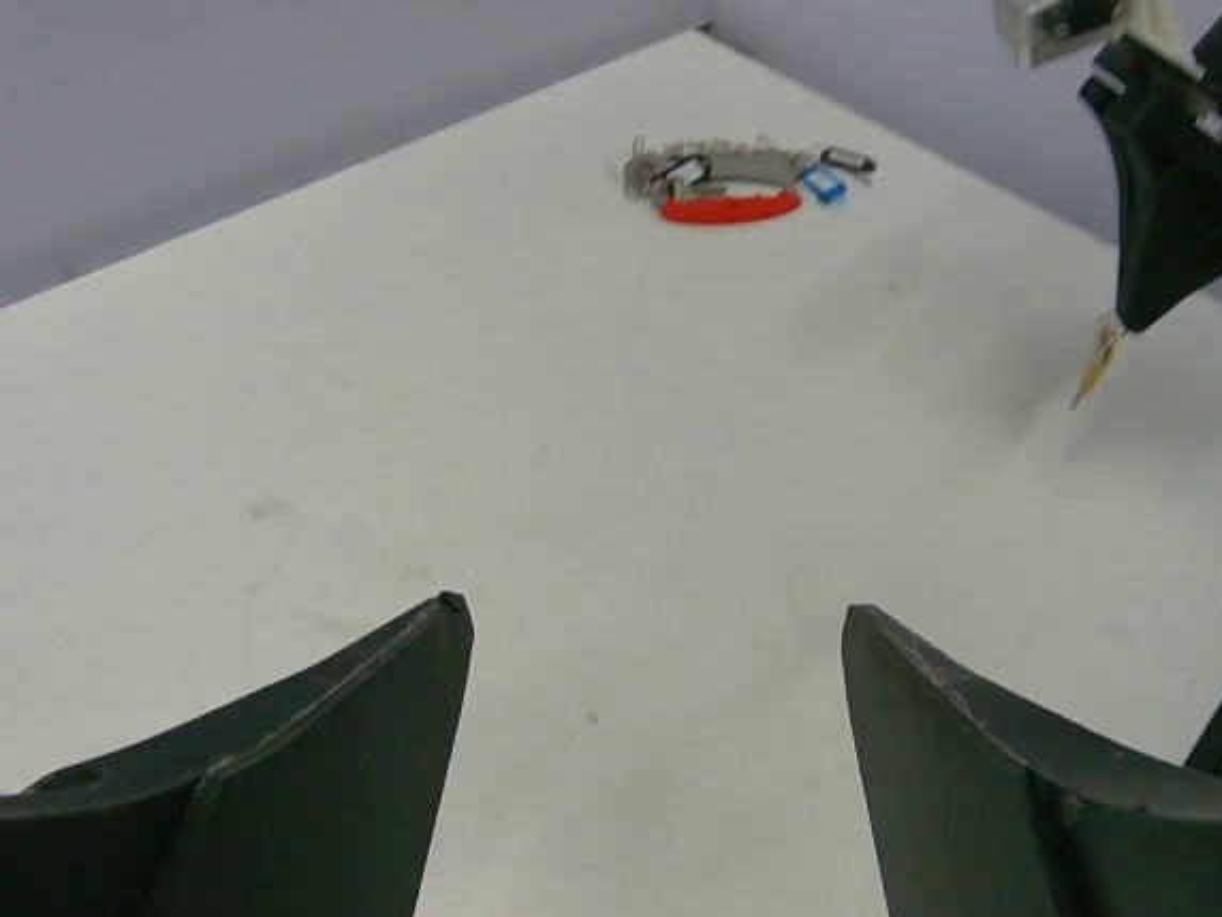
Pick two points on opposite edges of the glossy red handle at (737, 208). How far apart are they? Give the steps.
True span ≈ 11.1 cm
Edges: (663, 214), (799, 204)
Span in pixels = √((799 − 663)² + (214 − 204)²) = 136 px
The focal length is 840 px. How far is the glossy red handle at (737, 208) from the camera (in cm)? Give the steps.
Distance = focal length × true span ÷ span in pixels = 840 × 11.1 ÷ 136 = 68.6 cm
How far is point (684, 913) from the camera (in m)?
0.357
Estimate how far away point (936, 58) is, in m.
0.733
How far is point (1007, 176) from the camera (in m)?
0.741
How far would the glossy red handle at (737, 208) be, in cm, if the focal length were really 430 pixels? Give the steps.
Distance = focal length × true span ÷ span in pixels = 430 × 11.1 ÷ 136 = 35.1 cm
